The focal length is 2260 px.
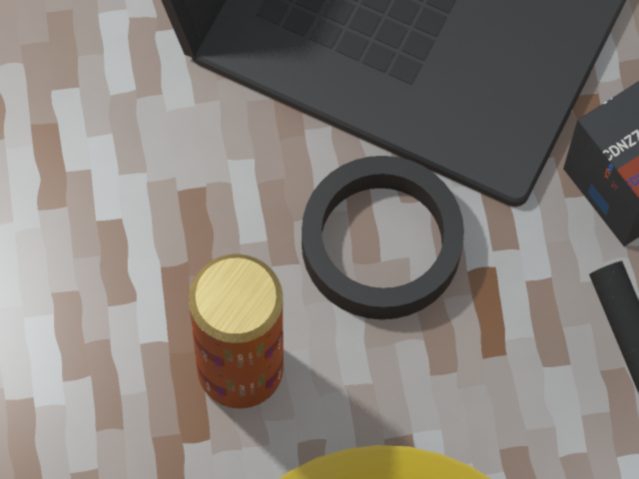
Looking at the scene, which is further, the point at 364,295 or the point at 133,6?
the point at 133,6

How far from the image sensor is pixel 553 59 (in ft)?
4.771

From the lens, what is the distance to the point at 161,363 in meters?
1.389

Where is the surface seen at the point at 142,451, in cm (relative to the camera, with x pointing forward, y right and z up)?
(136.8, -10.7, -12.9)

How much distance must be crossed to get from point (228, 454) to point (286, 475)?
0.046m

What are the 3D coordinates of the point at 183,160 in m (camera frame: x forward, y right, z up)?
(1.438, -0.087, 0.051)

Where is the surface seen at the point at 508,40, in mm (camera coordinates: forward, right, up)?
(1459, 122, 129)

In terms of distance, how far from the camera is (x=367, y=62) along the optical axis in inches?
57.11

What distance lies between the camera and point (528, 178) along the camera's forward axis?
4.671ft

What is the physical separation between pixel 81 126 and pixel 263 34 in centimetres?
13.1

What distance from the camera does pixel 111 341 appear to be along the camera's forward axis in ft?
4.571

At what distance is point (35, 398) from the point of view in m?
1.379

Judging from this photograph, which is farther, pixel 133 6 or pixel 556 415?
pixel 133 6

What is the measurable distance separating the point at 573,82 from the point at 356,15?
0.146 m

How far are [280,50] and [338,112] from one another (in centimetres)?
5.8

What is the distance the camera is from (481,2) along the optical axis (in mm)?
1468

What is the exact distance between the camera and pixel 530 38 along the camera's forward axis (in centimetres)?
145.9

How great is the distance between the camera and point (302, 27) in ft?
4.787

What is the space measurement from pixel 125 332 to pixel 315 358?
0.119 m

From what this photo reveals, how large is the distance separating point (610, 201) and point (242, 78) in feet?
0.816
